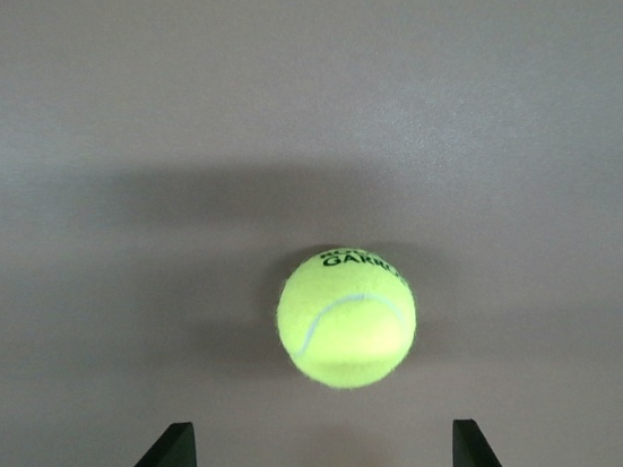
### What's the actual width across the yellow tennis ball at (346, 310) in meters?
0.065 m

